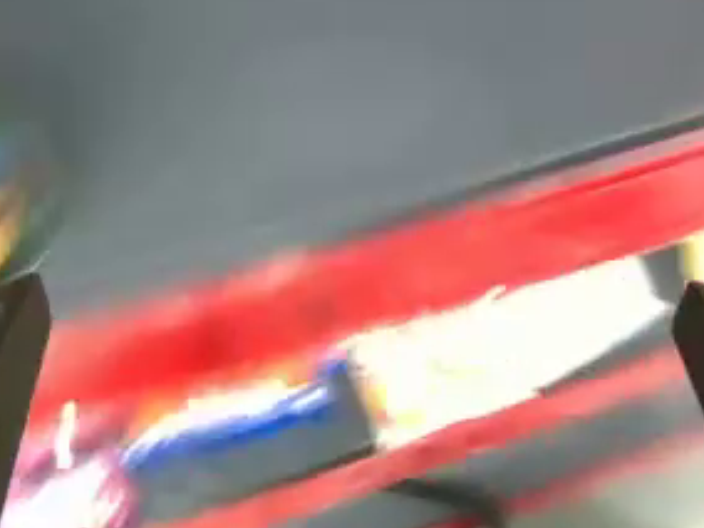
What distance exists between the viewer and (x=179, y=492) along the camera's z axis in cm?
61.3

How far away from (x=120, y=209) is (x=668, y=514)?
3.441ft

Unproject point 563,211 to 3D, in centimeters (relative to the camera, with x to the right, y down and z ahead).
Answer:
(7.1, -1.7, 28.3)

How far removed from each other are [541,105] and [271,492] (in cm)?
42.6

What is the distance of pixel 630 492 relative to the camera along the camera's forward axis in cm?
111.2

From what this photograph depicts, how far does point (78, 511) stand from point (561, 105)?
0.47 metres

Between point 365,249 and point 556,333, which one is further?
point 556,333

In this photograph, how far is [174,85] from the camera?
0.952 ft

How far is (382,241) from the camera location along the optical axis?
268 mm

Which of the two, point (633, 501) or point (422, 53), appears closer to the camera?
point (422, 53)

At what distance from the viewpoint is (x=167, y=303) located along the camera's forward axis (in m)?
0.25

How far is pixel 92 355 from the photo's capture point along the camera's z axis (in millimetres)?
252

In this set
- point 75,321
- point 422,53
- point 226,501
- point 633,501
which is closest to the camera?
point 75,321

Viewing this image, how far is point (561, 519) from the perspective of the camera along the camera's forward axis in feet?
3.57

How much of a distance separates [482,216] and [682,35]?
0.11m

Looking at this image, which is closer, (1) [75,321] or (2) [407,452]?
(1) [75,321]

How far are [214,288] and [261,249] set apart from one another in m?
0.02

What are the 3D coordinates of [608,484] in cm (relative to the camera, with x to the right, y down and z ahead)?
(34.8, 30.2, 110.9)

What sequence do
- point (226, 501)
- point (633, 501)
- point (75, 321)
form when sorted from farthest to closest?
1. point (633, 501)
2. point (226, 501)
3. point (75, 321)

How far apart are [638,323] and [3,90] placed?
557 mm

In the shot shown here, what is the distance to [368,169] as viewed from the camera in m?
0.28

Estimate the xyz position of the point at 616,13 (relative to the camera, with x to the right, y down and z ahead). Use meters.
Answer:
(0.096, -0.090, 0.314)

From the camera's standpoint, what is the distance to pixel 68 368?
9.91 inches
